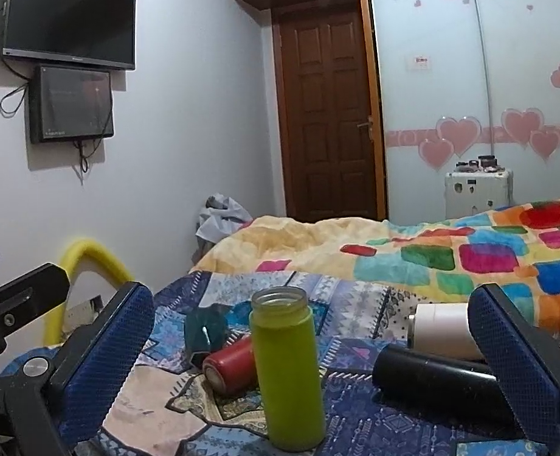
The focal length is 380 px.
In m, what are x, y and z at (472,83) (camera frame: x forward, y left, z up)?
(1.969, -1.177, 0.869)

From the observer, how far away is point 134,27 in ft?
4.955

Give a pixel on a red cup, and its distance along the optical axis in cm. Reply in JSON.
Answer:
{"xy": [230, 361], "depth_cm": 47.7}

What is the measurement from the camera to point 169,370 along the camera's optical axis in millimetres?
542

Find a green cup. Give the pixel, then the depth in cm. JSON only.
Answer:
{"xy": [288, 371], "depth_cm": 34.1}

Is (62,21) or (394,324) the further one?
(62,21)

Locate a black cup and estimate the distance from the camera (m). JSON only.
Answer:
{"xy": [436, 378], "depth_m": 0.378}

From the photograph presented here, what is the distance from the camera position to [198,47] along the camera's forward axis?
215.9 centimetres

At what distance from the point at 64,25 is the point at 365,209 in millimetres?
2542

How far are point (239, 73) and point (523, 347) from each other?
2873 millimetres

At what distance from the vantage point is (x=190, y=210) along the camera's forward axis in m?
2.169

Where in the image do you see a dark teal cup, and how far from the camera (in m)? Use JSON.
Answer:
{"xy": [205, 326], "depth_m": 0.572}

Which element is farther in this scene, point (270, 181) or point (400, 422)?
point (270, 181)

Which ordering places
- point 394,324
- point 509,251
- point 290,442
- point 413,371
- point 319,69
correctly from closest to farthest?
1. point 290,442
2. point 413,371
3. point 394,324
4. point 509,251
5. point 319,69

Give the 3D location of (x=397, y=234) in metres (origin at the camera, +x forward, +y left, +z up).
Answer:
(1.315, -0.424, -0.029)

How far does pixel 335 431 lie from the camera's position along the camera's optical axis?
0.386m

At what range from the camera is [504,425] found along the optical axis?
0.328 meters

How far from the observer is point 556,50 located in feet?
5.475

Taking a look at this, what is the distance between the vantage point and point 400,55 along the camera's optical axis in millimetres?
2105

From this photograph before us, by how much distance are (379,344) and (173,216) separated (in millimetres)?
1647

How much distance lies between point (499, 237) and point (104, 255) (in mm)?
1504

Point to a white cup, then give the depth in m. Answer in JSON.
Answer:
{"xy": [441, 323], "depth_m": 0.467}
